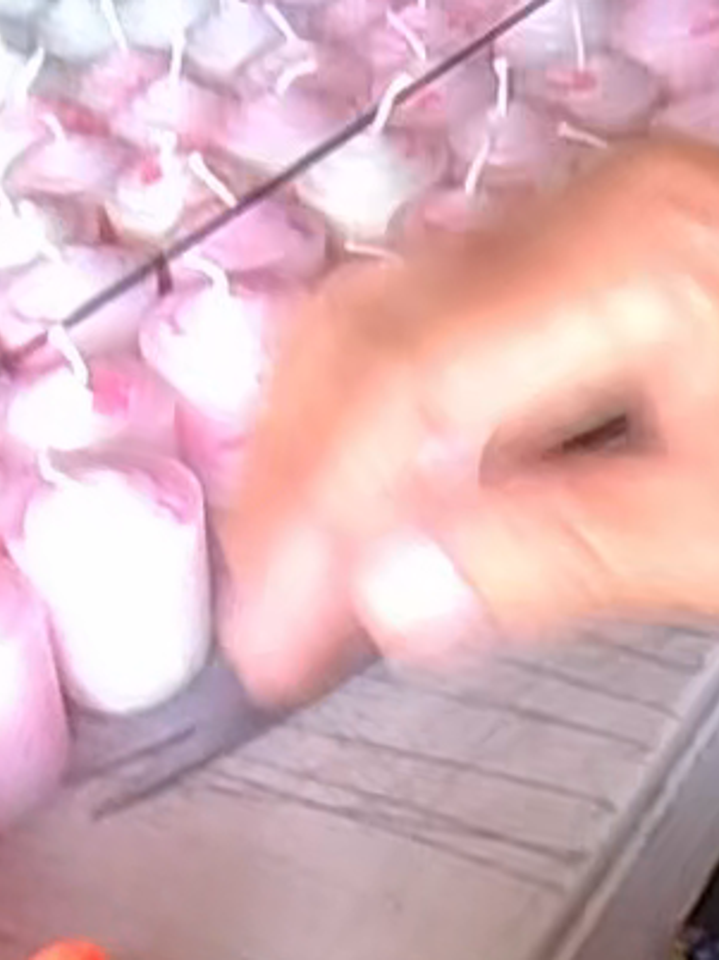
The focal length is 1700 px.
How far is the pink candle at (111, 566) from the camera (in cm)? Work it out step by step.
Edge pixels: (112, 449), (111, 714)
Actual size ≈ 5.2 cm
Size in the image = sqrt((112 - 111)^2 + (714 - 449)^2) = 265 px
Depth = focal length * actual size / size in the image = 1700 * 5.2 / 265 = 33.4 cm
